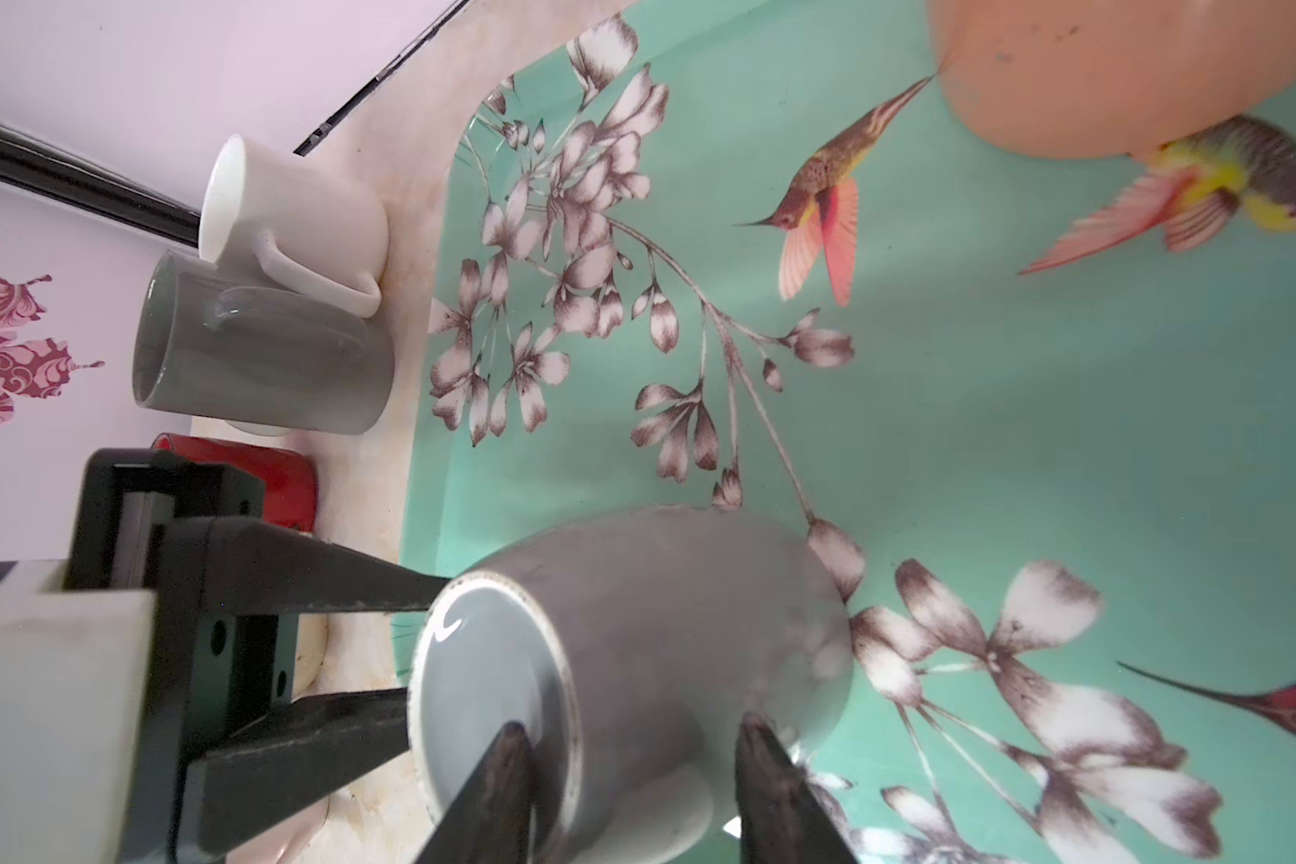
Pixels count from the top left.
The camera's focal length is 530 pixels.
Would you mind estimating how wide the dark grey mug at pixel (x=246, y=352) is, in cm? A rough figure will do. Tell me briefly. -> 8 cm
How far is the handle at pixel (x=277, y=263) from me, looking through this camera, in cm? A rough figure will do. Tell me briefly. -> About 31 cm.
